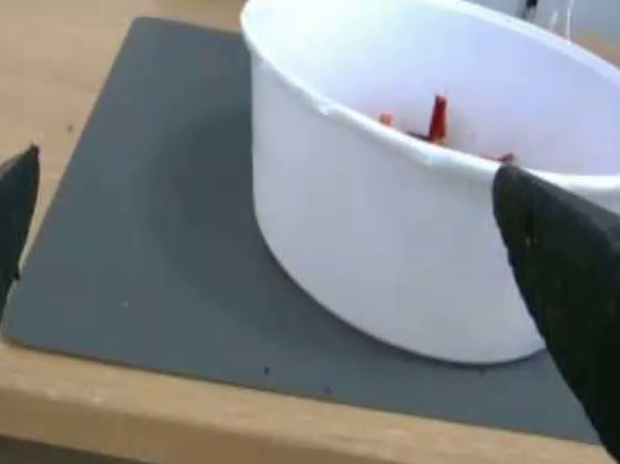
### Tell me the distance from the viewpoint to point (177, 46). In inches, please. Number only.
21.5

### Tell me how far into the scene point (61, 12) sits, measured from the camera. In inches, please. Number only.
21.9

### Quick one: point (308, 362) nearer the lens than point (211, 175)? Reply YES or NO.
YES

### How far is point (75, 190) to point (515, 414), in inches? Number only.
10.2

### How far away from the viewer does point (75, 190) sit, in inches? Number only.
13.7

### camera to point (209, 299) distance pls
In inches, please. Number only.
12.1

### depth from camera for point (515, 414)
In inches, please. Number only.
11.9

